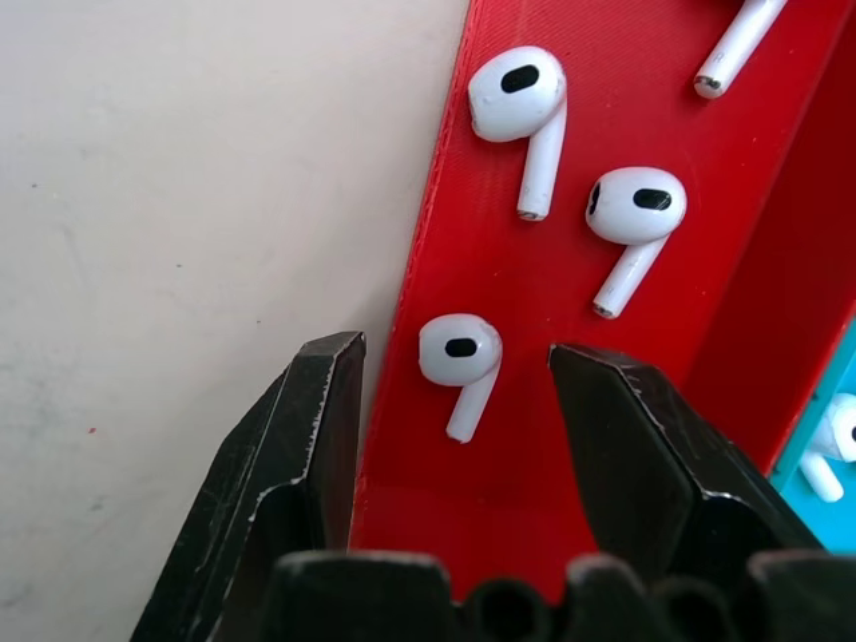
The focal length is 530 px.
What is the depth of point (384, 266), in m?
0.113
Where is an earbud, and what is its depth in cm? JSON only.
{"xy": [518, 92], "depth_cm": 9.0}
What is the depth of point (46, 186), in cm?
10.4
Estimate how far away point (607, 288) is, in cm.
10.8
